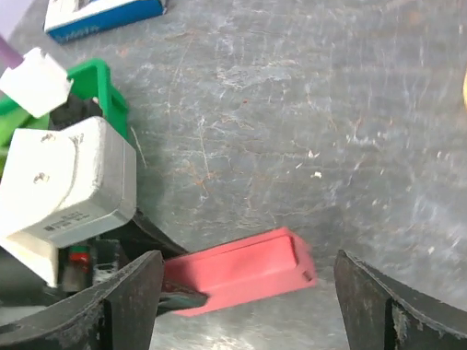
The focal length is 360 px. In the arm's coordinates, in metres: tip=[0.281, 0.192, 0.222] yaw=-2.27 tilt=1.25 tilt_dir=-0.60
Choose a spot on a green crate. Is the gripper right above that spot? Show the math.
Green crate: pixel (91, 75)
Where the gripper would land: (309, 308)
Offset right in the image: about -0.243 m
Offset up in the image: about 0.283 m
Image right, in the arm's axes = (cos(yaw), sin(yaw)) = (cos(-2.27), sin(-2.27)) = (-0.644, -0.765)
Image up, in the arm's axes = (-sin(yaw), cos(yaw)) = (0.765, -0.644)
Move = offset right * image right + offset up * image up = -0.243 * (-0.644, -0.765) + 0.283 * (0.765, -0.644) = (0.373, 0.004) m
Goal = tip + move = (0.281, 0.192) + (0.373, 0.004) = (0.654, 0.196) m
Distance to move = sqrt(0.373^2 + 0.004^2) = 0.373 m
Lined up (within 0.02 m)? 0.373 >= 0.02, so no
